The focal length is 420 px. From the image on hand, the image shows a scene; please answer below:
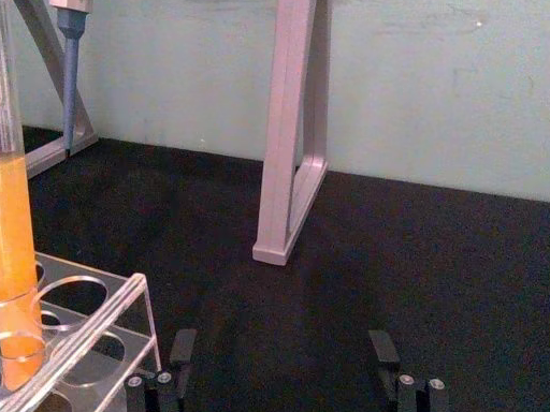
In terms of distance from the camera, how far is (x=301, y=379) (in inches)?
8.95

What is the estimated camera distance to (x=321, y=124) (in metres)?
0.400

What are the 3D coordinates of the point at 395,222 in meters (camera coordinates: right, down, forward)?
(0.103, 0.014, 0.365)

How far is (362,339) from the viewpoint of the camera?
0.828ft

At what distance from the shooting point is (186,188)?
0.409 m

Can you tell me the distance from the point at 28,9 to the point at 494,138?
44.9cm

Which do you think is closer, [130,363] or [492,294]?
[130,363]

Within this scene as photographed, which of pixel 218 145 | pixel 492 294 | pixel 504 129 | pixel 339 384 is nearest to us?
pixel 339 384

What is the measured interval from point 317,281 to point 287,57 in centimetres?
15.1

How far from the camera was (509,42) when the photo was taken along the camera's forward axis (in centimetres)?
35.9

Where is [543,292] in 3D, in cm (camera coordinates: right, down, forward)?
(18.4, 5.9, 29.3)

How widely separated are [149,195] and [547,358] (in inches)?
12.80

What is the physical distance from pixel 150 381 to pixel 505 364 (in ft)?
0.663

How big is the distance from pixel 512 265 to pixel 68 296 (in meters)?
0.316

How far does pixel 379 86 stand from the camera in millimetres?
403

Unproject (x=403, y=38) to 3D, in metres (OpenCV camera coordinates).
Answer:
(0.114, -0.150, 0.379)

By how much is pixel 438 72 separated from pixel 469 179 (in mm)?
111

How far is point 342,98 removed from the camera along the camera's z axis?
0.418 m

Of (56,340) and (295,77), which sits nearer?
(56,340)

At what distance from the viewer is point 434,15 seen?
1.192ft

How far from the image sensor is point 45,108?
52.7cm

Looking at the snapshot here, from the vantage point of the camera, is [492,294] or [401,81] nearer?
[492,294]

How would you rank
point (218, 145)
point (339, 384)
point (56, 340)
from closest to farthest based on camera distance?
point (56, 340) → point (339, 384) → point (218, 145)
